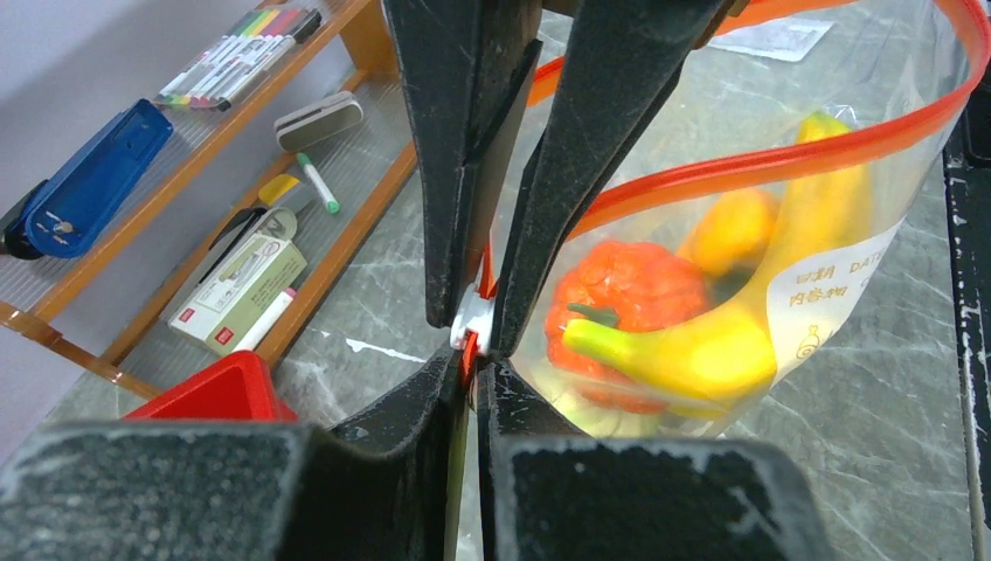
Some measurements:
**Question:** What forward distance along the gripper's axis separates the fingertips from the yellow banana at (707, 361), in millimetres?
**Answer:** roughly 11 millimetres

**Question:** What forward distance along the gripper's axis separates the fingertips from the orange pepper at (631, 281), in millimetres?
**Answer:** roughly 58 millimetres

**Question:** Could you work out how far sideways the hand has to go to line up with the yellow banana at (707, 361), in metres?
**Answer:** 0.081 metres right

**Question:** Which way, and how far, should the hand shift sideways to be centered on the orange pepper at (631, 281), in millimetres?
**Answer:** 65 millimetres right

